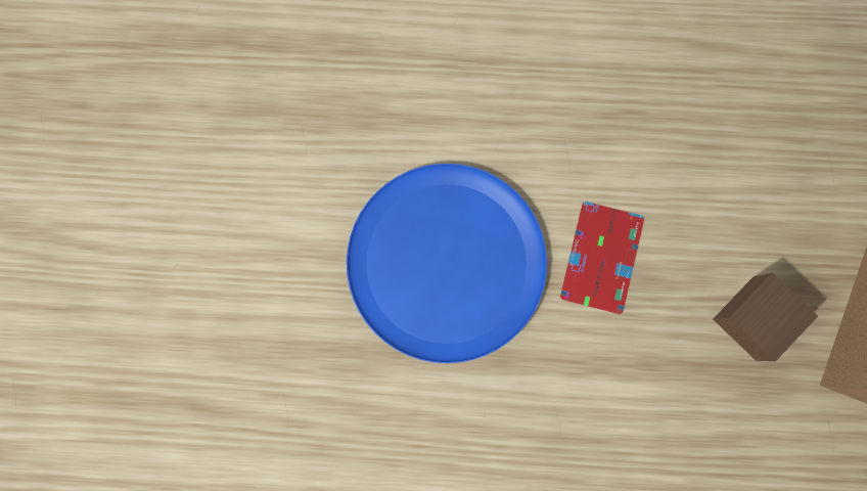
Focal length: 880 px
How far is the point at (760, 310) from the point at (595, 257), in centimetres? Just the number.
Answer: 13.6
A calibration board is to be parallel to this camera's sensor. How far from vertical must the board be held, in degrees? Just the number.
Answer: 83
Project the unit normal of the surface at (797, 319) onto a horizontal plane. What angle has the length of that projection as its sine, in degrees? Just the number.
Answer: 0
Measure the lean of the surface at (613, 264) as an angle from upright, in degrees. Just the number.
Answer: 90
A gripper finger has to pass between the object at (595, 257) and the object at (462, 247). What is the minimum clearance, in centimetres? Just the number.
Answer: 1.9
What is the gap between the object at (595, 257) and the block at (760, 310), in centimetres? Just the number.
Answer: 7.4
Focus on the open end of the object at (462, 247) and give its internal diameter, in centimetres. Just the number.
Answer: 16.4
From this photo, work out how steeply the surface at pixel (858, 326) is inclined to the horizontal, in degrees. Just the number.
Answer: 90
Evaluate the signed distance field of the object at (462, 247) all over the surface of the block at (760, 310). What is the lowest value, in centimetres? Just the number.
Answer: 14.4
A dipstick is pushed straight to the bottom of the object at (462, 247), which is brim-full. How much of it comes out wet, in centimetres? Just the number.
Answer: 0.9
